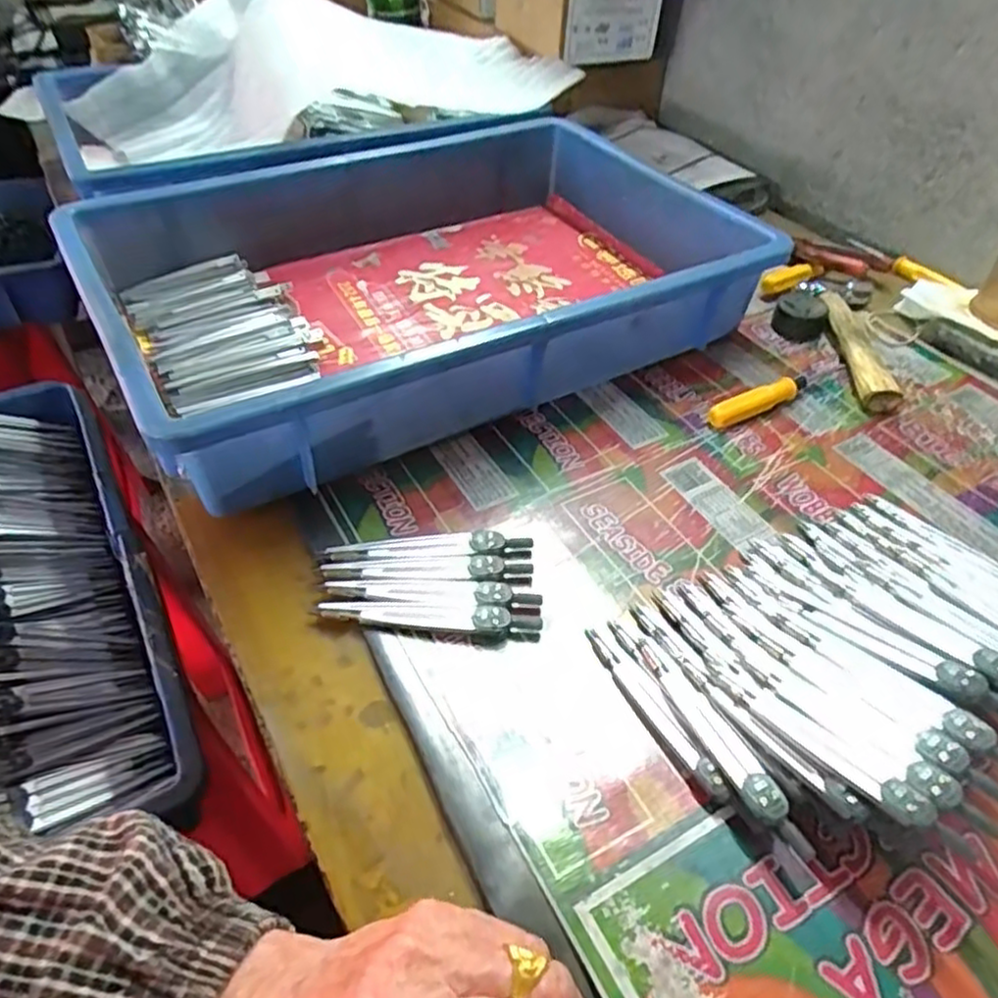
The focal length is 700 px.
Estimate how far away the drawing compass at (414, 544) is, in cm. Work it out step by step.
Opposite edges: (325, 548), (533, 540)
Actual span ≈ 11.1 cm
Span in pixels = √((533 − 325)² + (548 − 540)²) = 208 px
Distance from the camera = focal length × actual span / span in pixels = 700 × 11.1 / 208 = 37.4 cm
